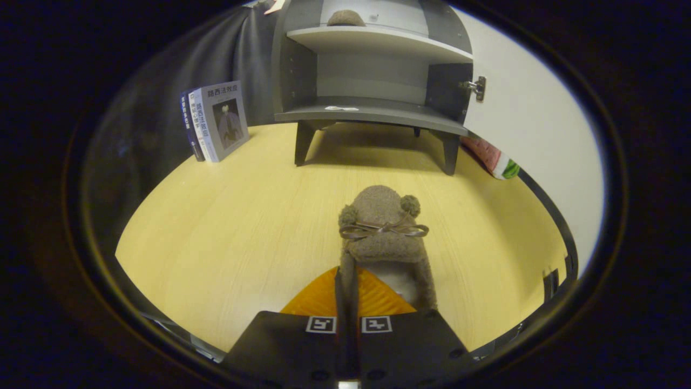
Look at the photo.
I want to know how far the spot at (401,93) is from the camera. Roughly is fine.
I'd say 44cm.

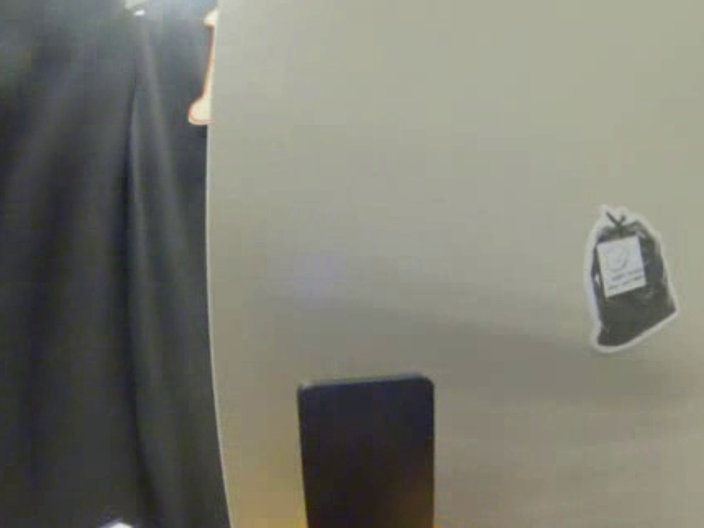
I want to know how far the spot at (169,25) is from the camera. Roughly is fine.
I'd say 98cm.

